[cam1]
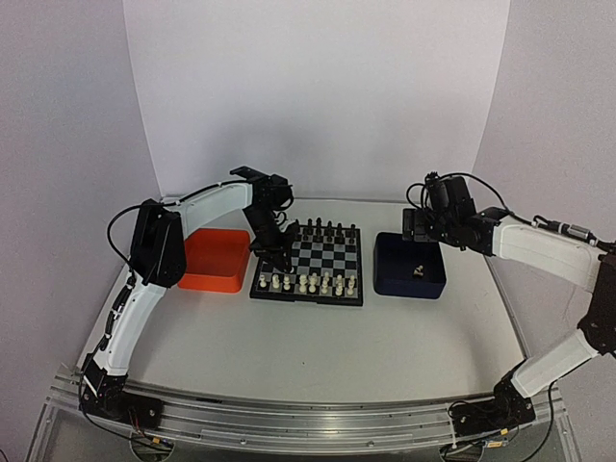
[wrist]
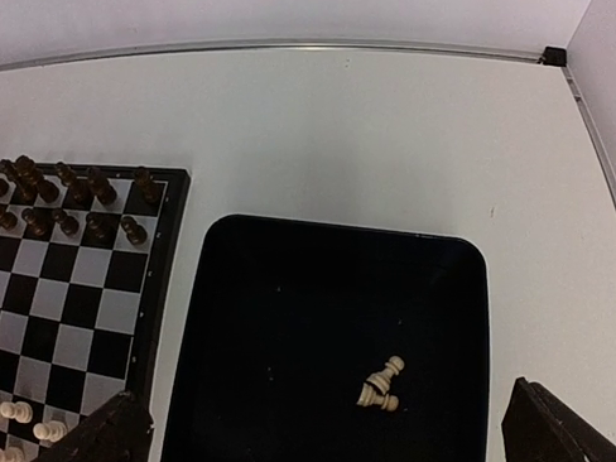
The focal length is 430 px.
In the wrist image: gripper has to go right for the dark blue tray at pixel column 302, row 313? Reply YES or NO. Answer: NO
